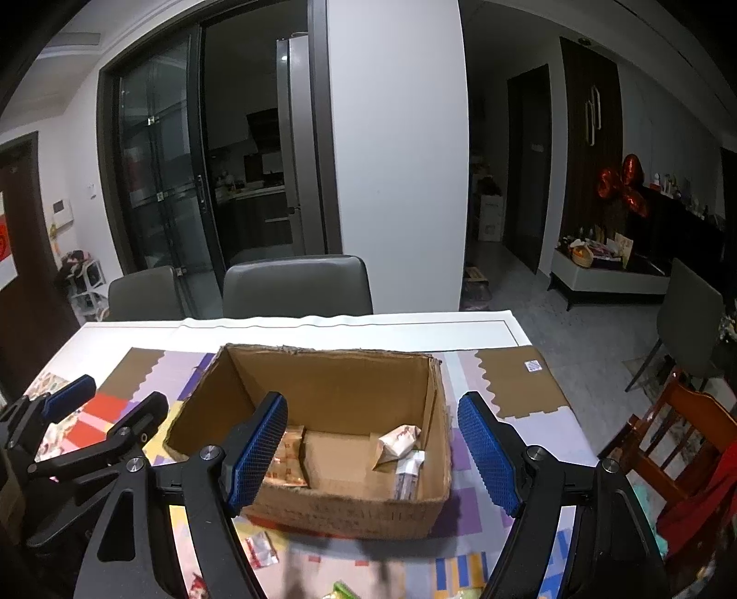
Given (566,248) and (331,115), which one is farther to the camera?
(566,248)

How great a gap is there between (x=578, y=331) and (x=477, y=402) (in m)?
2.122

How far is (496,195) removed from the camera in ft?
9.613

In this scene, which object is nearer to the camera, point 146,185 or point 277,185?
point 146,185

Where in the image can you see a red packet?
(198, 588)

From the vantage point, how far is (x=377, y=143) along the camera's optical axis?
1057 millimetres

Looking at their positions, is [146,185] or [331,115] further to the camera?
[146,185]

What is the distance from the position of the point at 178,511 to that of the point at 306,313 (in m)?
0.500

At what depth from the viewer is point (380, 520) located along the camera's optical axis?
0.573ft

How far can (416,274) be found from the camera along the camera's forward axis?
139.8 cm

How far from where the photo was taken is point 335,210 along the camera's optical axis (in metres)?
1.228

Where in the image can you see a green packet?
(343, 590)

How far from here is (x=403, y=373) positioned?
0.282 m

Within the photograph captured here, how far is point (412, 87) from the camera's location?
90.3 cm

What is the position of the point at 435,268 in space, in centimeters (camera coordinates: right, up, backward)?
(30.8, 24.4, -137.6)

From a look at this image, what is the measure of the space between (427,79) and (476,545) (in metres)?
1.425

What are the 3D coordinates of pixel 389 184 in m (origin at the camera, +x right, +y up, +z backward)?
(0.075, 0.588, -1.157)

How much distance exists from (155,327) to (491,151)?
12.442 feet

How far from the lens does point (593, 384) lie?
1.247 m
